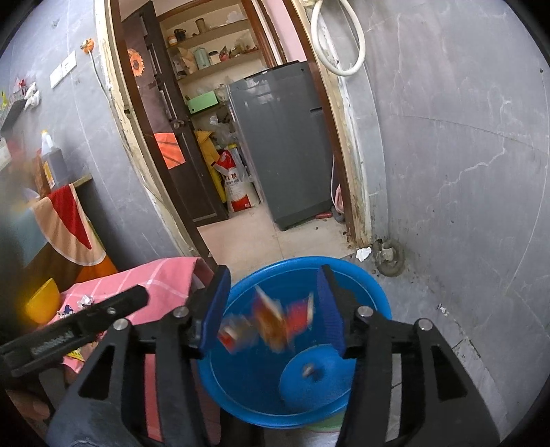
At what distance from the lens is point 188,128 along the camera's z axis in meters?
1.296

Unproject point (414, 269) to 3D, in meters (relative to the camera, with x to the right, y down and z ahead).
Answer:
(0.560, 0.200, 0.672)

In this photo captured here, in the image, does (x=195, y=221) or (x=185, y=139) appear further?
(x=195, y=221)

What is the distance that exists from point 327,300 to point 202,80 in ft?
6.699

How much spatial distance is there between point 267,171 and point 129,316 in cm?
93.1

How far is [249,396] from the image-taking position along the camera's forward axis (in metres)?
0.236

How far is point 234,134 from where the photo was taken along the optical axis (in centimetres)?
150.7

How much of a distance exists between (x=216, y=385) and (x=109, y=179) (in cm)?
74.6

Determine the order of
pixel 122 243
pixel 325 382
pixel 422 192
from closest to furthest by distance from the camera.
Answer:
pixel 325 382, pixel 422 192, pixel 122 243

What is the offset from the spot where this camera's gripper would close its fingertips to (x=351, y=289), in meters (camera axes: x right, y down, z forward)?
(0.118, 0.069, 0.156)

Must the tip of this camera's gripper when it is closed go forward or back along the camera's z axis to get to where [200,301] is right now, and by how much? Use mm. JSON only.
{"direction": "back", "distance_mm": 43}

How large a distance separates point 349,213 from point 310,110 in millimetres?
541

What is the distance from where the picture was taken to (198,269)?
0.340m

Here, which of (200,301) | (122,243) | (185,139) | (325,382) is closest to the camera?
(200,301)

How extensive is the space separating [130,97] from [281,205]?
2.960 feet

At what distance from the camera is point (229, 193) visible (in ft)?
5.292

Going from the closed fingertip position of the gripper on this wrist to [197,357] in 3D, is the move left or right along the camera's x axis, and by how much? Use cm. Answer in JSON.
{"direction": "left", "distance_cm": 2.9}

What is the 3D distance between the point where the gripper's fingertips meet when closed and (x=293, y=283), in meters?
0.251

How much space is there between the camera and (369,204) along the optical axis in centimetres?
77.7

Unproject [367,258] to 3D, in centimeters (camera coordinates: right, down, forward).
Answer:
(41.1, 16.8, 82.8)

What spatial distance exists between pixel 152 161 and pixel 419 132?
0.859m

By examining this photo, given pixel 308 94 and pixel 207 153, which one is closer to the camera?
pixel 308 94

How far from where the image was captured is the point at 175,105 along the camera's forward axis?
121.4cm

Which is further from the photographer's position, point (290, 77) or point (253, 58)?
point (253, 58)

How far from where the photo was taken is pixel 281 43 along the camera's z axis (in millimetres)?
1248

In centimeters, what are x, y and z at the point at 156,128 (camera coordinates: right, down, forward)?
(-82.0, -64.6, 125.1)

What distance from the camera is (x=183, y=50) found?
1326mm
